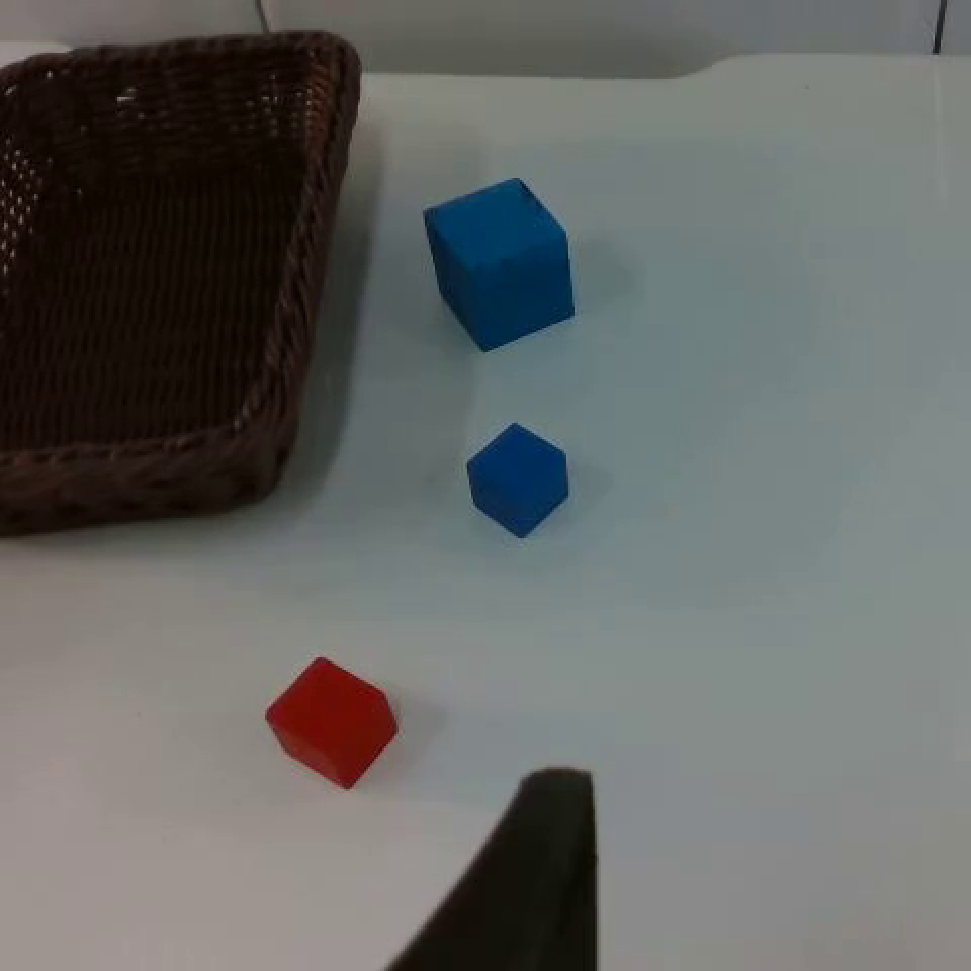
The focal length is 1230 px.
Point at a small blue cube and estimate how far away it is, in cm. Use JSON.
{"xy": [520, 480], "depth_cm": 48.2}
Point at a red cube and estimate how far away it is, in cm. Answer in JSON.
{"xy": [330, 719], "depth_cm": 41.4}
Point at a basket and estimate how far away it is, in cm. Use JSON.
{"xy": [162, 263], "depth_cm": 60.6}
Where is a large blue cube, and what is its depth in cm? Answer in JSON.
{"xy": [498, 263], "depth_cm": 53.5}
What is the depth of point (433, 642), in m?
0.466
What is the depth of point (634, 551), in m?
0.491
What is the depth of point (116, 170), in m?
0.648
